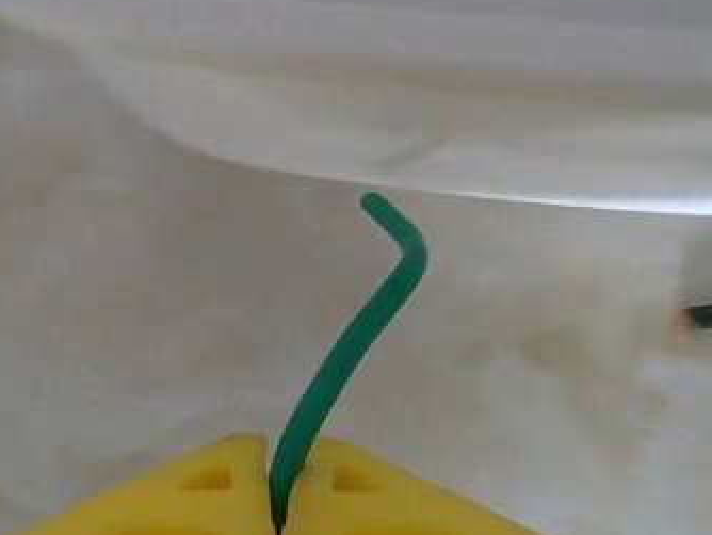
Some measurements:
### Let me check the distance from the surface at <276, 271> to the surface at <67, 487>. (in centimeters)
4.5 centimetres

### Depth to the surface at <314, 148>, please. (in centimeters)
13.6 centimetres

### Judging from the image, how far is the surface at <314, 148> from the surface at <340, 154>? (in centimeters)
0.4 centimetres

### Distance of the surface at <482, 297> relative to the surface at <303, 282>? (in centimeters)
2.7 centimetres

